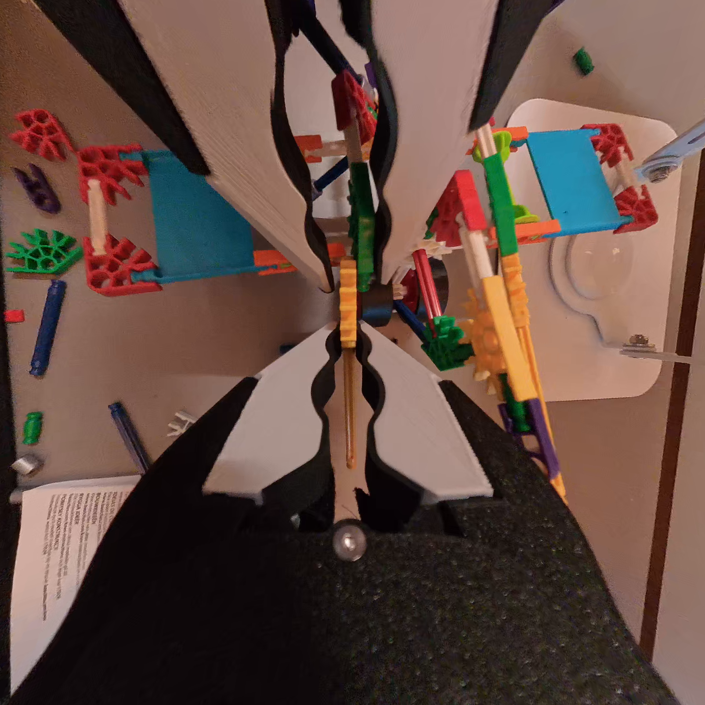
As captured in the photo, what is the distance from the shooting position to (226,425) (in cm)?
7.8

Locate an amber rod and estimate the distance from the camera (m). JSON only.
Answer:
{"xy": [349, 412], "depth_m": 0.148}

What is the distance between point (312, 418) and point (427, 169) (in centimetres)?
7.4

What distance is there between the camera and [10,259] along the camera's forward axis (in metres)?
0.163

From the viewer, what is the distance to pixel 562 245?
22.7cm

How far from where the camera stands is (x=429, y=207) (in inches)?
3.56

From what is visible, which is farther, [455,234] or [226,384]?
[226,384]

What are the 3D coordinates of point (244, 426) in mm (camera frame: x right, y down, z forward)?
(-28, 20, 78)

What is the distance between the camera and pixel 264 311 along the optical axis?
19.4 centimetres

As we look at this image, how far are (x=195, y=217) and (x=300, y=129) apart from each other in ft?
0.378

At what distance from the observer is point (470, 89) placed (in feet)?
0.214

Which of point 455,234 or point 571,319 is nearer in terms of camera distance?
point 455,234

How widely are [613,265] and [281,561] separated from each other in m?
0.305

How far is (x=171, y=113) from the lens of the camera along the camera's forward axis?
0.205 ft

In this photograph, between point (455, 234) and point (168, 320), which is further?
point (168, 320)

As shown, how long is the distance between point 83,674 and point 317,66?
0.879 feet

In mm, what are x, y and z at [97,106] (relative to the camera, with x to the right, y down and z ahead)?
(-142, -138, 165)

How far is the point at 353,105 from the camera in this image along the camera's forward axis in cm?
11.2
